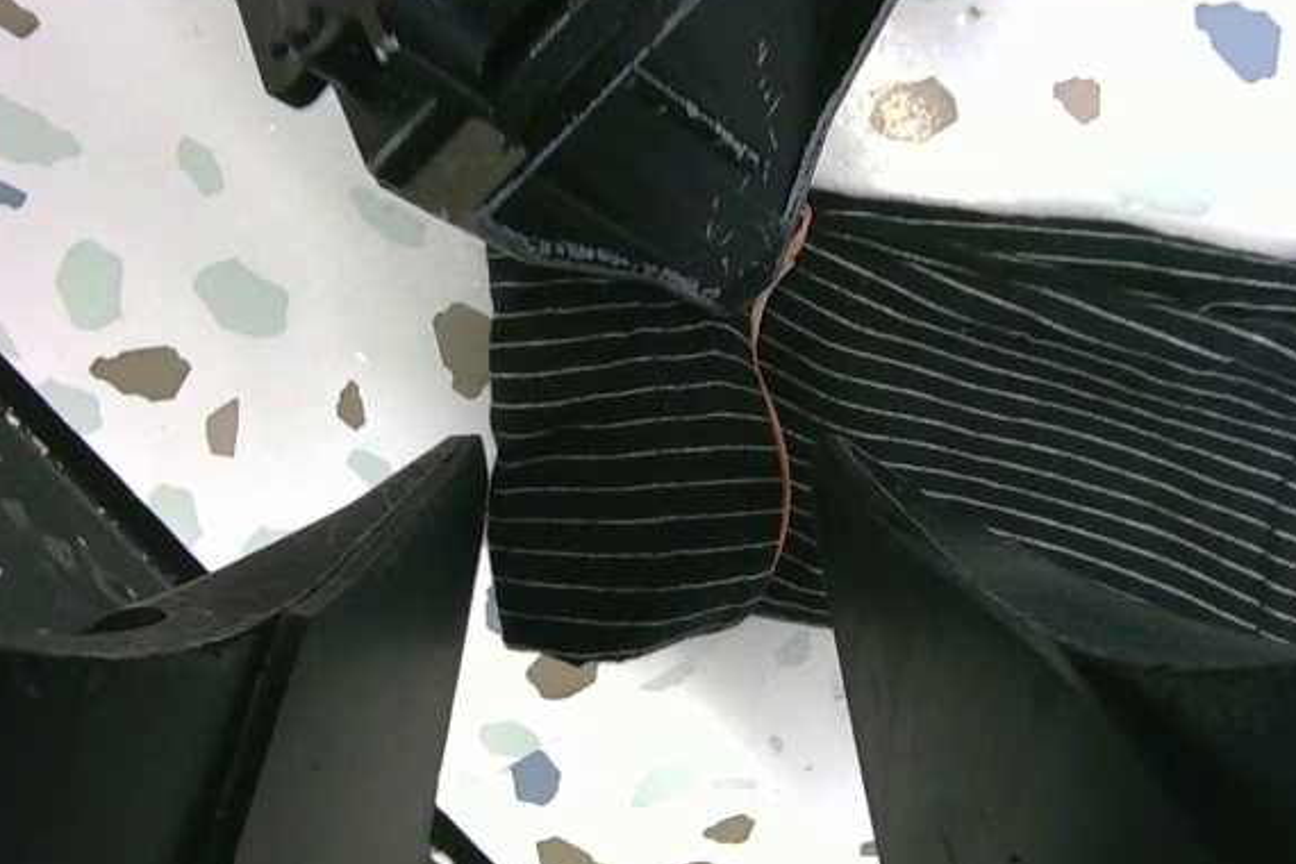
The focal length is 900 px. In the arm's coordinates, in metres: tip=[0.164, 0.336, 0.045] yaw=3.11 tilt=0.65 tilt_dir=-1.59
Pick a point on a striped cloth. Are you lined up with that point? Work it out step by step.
Striped cloth: pixel (1122, 396)
Where the gripper would land if lowered straight down: (644, 450)
Offset right in the picture ≈ 0.095 m
Offset up in the picture ≈ 0.001 m
Picture right, in the arm's axes = (cos(yaw), sin(yaw)) = (cos(3.11), sin(3.11)) = (-1.000, 0.032)
Picture up, in the arm's axes = (-sin(yaw), cos(yaw)) = (-0.032, -1.000)
Move = offset right × picture right + offset up × picture up = 0.095 × (-1.000, 0.032) + 0.001 × (-0.032, -1.000) = (-0.095, 0.002) m
Target = tip + move = (0.164, 0.336) + (-0.095, 0.002) = (0.069, 0.338) m
Length of the move = √((-0.095)² + 0.002²) = 0.095 m
Lined up (within 0.02 m)? 0.095 ≥ 0.02, so no
